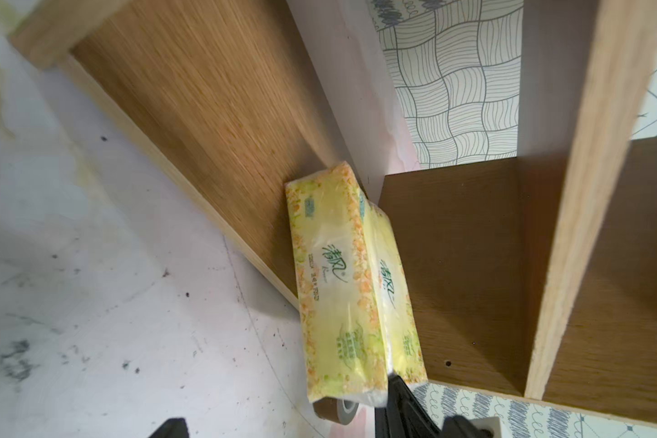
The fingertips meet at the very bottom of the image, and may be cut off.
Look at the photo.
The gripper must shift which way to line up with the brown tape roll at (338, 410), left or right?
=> right
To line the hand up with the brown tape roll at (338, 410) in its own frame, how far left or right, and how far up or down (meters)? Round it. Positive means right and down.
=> 0.02, 0.14
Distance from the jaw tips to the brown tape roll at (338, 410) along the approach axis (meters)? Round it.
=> 0.12
